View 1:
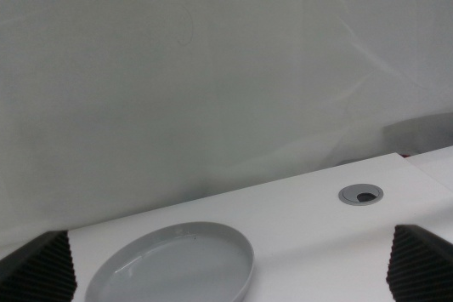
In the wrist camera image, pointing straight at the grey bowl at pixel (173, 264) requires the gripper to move down.
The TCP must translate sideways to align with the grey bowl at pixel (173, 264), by sixty-two millimetres left.
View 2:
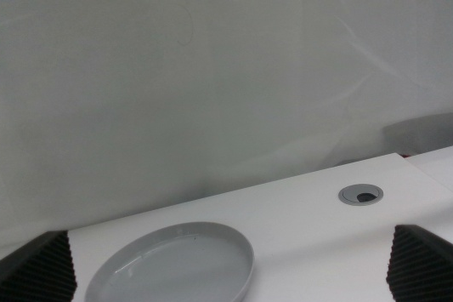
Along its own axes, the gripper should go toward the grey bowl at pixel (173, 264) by sixty-two millimetres left and two hundred fifteen millimetres down.
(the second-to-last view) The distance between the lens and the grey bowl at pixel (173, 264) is four hundred sixty-one millimetres.
